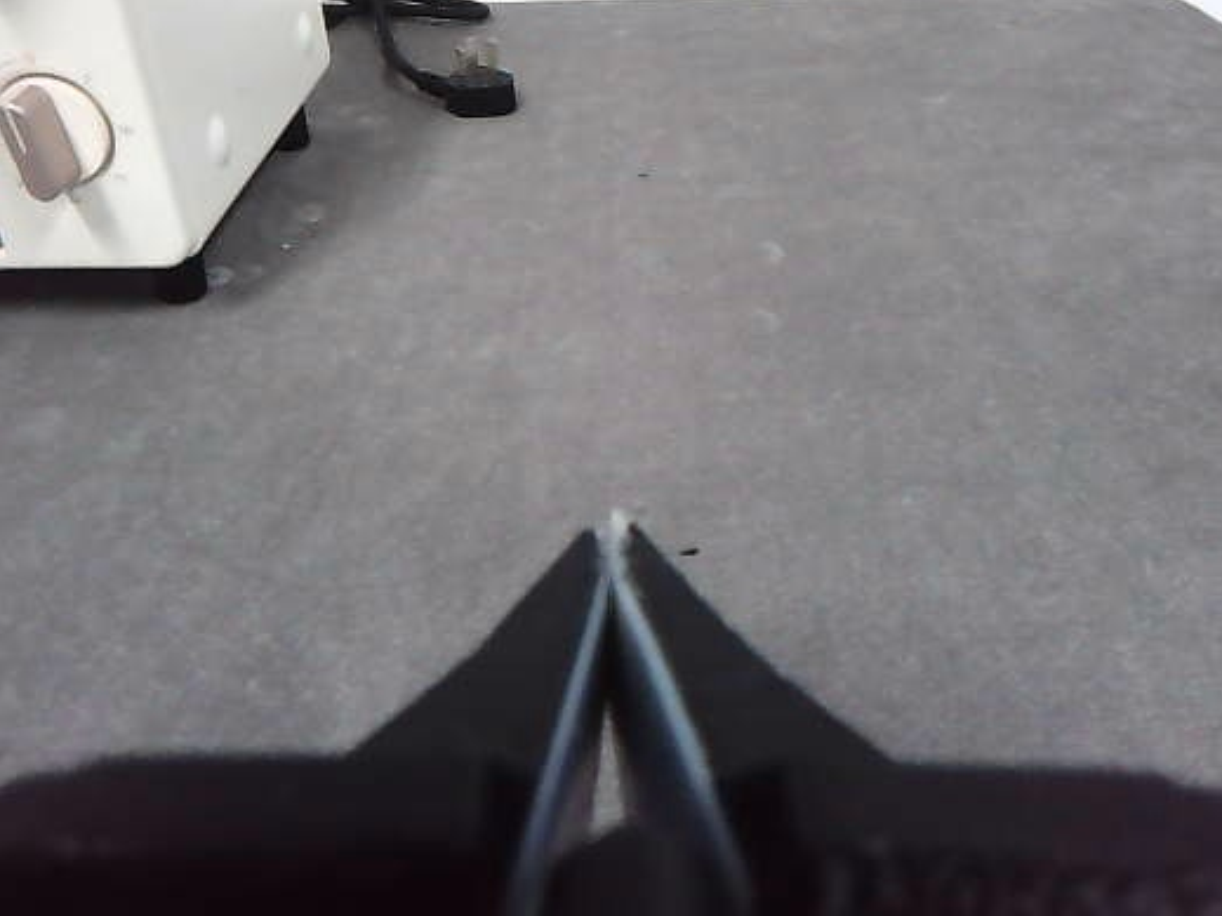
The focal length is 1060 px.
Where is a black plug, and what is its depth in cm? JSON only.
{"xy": [483, 90], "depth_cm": 55.8}
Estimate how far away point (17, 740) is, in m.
0.24
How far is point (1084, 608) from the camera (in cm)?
27.5
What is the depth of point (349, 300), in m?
0.40
